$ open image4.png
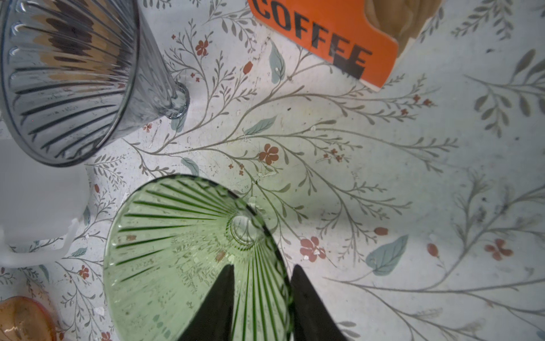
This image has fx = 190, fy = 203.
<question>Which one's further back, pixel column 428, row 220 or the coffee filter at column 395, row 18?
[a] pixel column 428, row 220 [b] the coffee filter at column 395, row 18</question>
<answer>[a]</answer>
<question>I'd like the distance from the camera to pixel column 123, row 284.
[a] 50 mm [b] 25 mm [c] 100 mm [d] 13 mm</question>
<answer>[c]</answer>
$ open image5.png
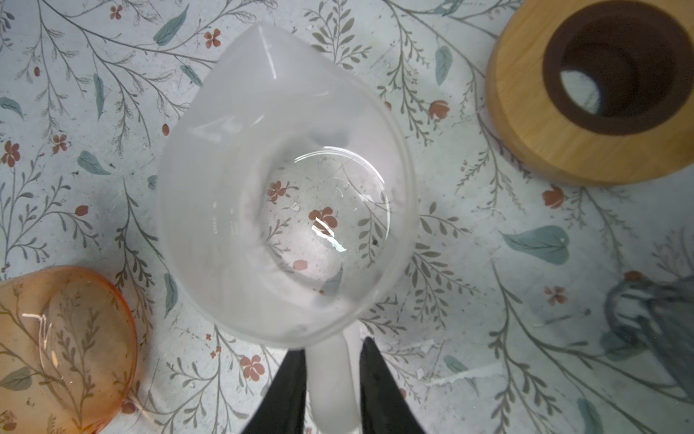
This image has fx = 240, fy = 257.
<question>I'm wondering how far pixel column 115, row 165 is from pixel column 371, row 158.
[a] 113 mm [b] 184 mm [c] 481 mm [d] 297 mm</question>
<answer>[b]</answer>
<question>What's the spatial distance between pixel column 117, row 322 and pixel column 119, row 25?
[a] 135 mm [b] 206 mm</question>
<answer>[b]</answer>
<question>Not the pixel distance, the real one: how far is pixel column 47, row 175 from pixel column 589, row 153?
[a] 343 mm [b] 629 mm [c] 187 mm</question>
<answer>[a]</answer>
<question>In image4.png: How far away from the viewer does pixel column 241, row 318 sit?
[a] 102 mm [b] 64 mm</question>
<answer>[a]</answer>
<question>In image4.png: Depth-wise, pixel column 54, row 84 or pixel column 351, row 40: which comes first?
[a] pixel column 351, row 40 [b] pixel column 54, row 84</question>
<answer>[a]</answer>
